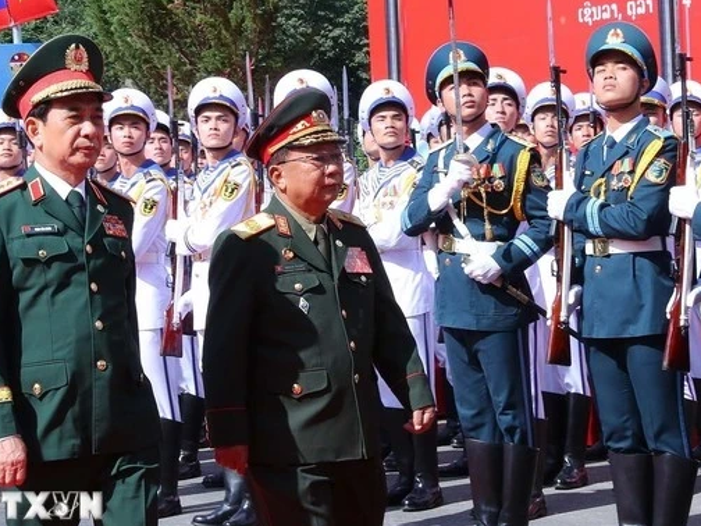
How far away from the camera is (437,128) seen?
32.8ft

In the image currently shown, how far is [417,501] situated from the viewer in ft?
28.6

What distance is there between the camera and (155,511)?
519 centimetres

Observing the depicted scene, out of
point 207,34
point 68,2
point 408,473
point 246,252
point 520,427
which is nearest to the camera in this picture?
point 246,252

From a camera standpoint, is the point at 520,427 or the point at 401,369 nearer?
the point at 401,369

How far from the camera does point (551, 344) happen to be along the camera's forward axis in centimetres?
729

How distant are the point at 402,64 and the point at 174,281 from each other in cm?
501

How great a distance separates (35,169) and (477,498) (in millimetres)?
2954

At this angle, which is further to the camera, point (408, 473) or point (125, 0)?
point (125, 0)

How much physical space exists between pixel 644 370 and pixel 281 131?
2302mm

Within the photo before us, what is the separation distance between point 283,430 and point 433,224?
270cm

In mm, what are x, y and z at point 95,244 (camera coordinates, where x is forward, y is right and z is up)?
(5241, -799, 59)

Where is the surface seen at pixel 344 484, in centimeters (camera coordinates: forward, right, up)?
(514, -2, -68)

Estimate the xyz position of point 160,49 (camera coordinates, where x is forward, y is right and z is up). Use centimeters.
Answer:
(4020, -457, 514)

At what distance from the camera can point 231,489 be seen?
27.7 ft

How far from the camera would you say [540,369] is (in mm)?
9057

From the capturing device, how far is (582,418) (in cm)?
942

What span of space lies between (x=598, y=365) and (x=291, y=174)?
228 centimetres

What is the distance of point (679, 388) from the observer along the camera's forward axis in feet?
22.4

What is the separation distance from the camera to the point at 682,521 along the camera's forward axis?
6768mm

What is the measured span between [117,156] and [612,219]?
135 inches

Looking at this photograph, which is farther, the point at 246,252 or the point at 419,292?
the point at 419,292

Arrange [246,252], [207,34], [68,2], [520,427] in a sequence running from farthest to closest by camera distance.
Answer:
1. [68,2]
2. [207,34]
3. [520,427]
4. [246,252]
